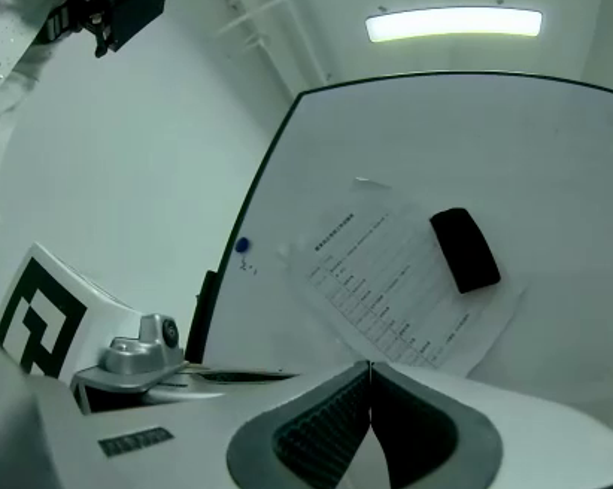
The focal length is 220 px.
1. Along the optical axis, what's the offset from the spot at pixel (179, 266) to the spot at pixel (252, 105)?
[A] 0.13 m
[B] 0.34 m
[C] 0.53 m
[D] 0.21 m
C
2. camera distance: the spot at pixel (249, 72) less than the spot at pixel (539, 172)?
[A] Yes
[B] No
B
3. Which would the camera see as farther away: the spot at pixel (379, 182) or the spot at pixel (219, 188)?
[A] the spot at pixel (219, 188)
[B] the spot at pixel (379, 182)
A
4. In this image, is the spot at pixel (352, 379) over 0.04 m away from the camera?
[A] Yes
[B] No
A
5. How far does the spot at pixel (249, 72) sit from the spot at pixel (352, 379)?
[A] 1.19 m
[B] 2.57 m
B
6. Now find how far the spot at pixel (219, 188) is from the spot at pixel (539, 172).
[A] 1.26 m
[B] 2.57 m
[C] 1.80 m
C
